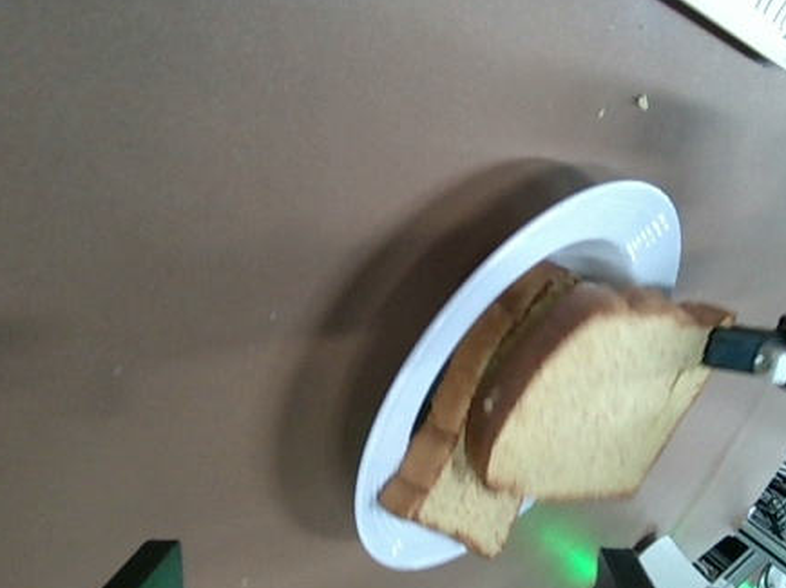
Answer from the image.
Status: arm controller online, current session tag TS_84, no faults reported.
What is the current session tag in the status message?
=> The current session tag is TS_84.
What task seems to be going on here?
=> Handling sliced bread with a gripper
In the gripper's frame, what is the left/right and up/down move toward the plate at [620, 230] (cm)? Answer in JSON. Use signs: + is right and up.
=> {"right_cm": 9.4, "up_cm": 8.9}
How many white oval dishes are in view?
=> There is one white oval dish.
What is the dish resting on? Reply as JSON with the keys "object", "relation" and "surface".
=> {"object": "white dish", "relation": "on", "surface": "brown tabletop"}
